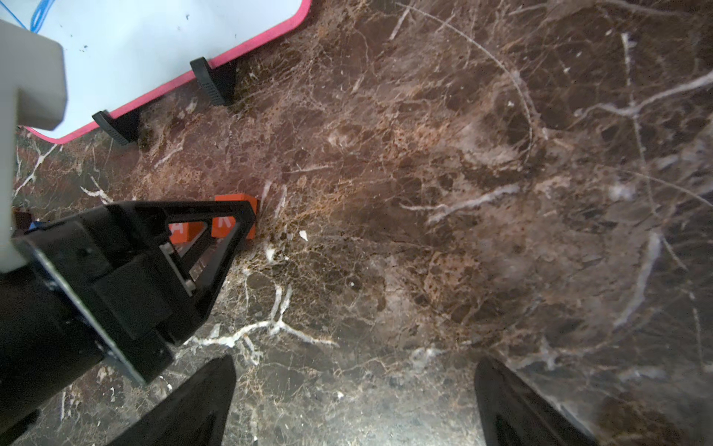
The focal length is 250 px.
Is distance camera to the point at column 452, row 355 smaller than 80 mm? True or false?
False
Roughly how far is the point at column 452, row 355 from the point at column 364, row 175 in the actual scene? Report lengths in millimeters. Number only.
109
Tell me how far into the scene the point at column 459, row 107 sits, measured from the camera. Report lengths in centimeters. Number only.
14.5
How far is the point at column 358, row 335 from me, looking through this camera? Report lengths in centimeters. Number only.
15.1
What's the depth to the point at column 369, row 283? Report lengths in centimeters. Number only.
15.3
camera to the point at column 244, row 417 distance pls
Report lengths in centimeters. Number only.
17.5
